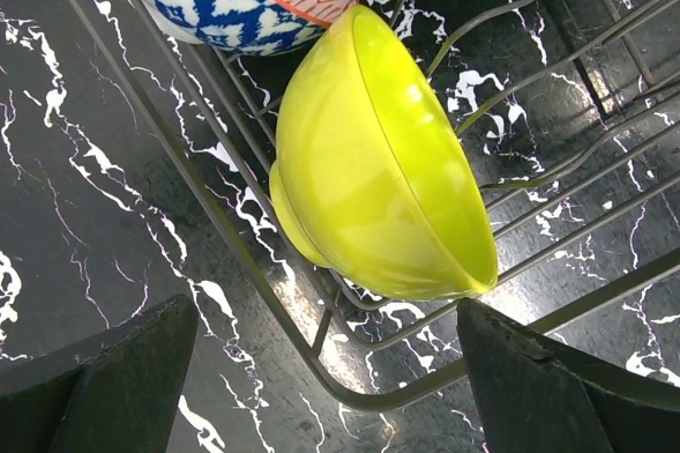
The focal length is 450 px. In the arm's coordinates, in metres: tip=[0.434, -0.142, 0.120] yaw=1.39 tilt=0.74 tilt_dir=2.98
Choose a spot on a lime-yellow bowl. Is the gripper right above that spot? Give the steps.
Lime-yellow bowl: at (376, 198)
Spot straight below the gripper: (332, 258)
Error right in the picture ≈ 0.013 m
Error up in the picture ≈ 0.036 m
Picture right, in the arm's axes = (cos(yaw), sin(yaw)) = (cos(1.39), sin(1.39)) = (0.180, 0.984)
Picture up, in the arm's axes = (-sin(yaw), cos(yaw)) = (-0.984, 0.180)
Move = error right × picture right + error up × picture up = 0.013 × (0.180, 0.984) + 0.036 × (-0.984, 0.180) = (-0.033, 0.019) m
Goal = tip + move = (0.434, -0.142) + (-0.033, 0.019) = (0.401, -0.123) m
Distance to move = √((-0.033)² + 0.019²) = 0.038 m
Lined up (within 0.02 m)? 0.038 ≥ 0.02, so no
